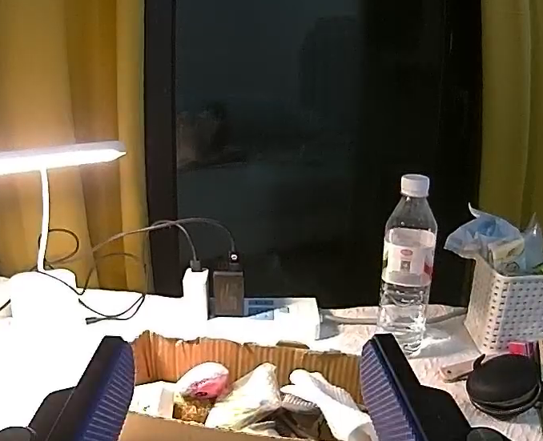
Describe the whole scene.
A white-covered table stands in front of a dark window with yellow curtains on both sides. A lit lamp, a power strip with chargers, a clear plastic bottle and a white basket are on the table. In front, an open cardboard box holds packets and other small items between two gripper fingers.
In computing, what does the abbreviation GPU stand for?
Graphics processing unit
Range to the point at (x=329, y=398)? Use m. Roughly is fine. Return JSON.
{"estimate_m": 0.38}
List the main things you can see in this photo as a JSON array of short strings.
["desk lamp", "yellow curtains", "dark window", "power strip", "plugged-in chargers", "cables", "plastic bottle", "white basket", "black round case", "open cardboard box", "gripper fingers"]
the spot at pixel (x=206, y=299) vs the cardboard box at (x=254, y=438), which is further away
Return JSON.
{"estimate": "spot at pixel (x=206, y=299)"}
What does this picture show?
It shows a gripper reaching toward an open cardboard box of small items on a lamp-lit table by a dark window.
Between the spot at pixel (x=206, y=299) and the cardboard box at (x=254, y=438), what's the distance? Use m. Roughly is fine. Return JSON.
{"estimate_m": 0.27}
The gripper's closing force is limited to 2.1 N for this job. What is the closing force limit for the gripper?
The closing force limit is 2.1 N.
